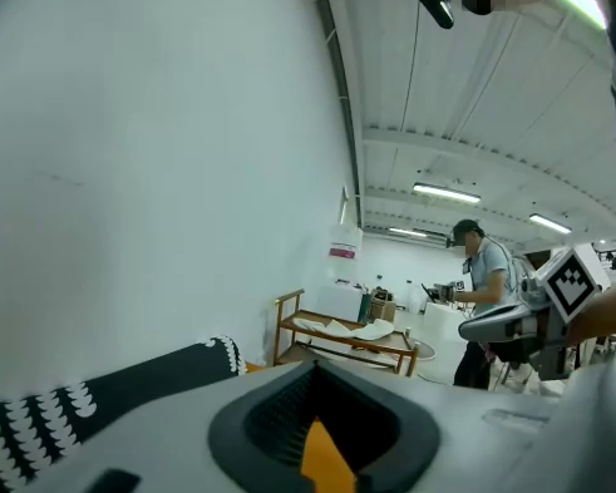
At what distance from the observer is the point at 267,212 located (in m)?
0.85

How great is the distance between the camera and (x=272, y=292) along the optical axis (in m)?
0.99

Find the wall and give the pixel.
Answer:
(129, 142)

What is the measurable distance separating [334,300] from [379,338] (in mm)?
611

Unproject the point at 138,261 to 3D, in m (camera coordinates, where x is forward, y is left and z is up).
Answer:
(0.331, 0.368, -0.023)

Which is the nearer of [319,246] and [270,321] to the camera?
[270,321]

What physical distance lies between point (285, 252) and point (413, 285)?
416.8 cm

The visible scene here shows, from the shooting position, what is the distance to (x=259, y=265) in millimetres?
825

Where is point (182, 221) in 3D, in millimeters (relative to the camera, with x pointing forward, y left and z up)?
(438, 321, 71)

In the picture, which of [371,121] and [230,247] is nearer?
[230,247]

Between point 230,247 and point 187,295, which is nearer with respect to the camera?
point 187,295

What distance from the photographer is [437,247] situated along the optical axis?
4110 millimetres

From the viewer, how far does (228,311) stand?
647 millimetres

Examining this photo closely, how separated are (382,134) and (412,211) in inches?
94.07

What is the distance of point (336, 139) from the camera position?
6.321 ft

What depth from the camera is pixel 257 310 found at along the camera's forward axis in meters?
0.85

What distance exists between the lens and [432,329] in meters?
3.36

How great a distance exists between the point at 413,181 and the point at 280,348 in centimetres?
362.9
